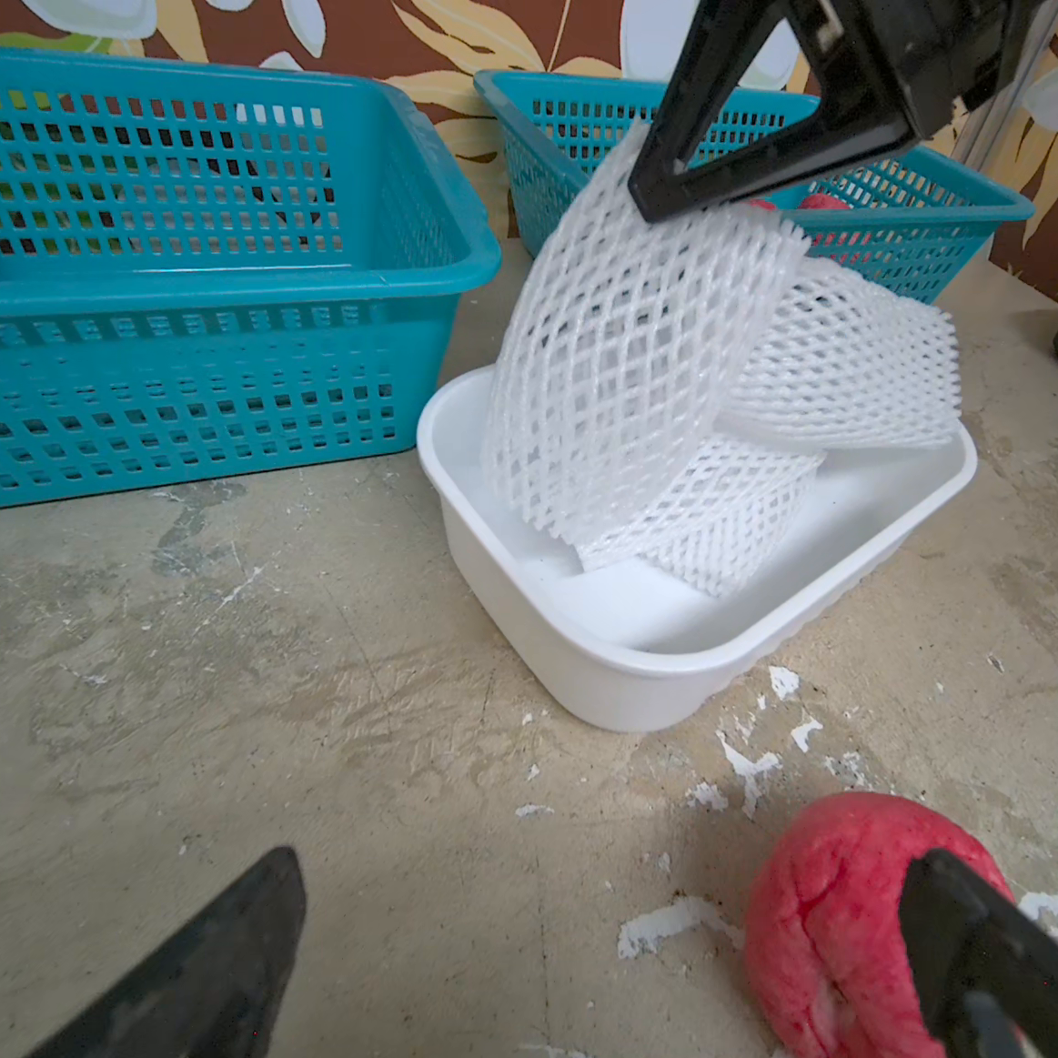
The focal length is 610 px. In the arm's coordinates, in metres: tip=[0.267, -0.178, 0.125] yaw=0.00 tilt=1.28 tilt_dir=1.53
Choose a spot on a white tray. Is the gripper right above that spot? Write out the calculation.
White tray: pixel (609, 665)
Going straight down, the gripper lands at: (544, 1038)
Error right in the image ≈ 0.007 m
Error up in the image ≈ 0.074 m
Image right, in the arm's axes = (cos(yaw), sin(yaw)) = (cos(0.00), sin(0.00)) = (1.000, 0.000)
Image up, in the arm's axes = (-sin(yaw), cos(yaw)) = (0.000, 1.000)
Move = error right × image right + error up × image up = 0.007 × (1.000, 0.000) + 0.074 × (0.000, 1.000) = (0.007, 0.074) m
New position = tip + move = (0.267, -0.178) + (0.007, 0.074) = (0.274, -0.104) m
Length of the move = √(0.007² + 0.074²) = 0.074 m
Lined up (within 0.02 m)? 0.074 ≥ 0.02, so no
